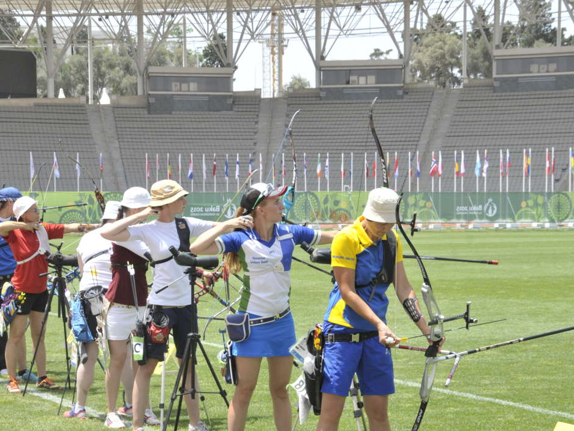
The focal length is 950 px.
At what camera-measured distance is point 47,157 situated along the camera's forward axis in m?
66.9

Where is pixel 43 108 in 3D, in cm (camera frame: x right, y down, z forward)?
(-1859, -813, 7231)

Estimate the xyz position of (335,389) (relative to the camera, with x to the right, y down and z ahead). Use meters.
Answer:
(0.30, 1.07, 5.87)

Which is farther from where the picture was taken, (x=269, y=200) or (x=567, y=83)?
(x=567, y=83)

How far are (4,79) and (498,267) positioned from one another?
183ft

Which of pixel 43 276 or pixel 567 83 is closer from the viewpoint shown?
pixel 43 276

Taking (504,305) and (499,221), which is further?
(499,221)

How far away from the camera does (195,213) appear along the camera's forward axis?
173ft

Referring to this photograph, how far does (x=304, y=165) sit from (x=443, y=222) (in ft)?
58.0

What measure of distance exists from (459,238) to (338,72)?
123 feet

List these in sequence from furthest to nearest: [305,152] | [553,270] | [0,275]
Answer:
[305,152] > [553,270] > [0,275]

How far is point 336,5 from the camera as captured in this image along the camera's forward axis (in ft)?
239

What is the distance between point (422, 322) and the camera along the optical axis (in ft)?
19.7

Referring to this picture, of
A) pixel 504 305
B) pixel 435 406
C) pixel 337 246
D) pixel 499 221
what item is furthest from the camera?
pixel 499 221

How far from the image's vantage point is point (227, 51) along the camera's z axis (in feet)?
247

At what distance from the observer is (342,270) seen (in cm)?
583

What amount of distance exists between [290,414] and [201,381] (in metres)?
3.85

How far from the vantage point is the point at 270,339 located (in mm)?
6690

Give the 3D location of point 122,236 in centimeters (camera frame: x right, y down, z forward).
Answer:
(-129, 17, 745)

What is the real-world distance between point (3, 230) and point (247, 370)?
162 inches

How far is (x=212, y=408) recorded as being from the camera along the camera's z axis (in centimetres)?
917

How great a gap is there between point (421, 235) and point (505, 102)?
3254 centimetres

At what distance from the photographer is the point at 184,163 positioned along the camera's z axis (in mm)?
69215
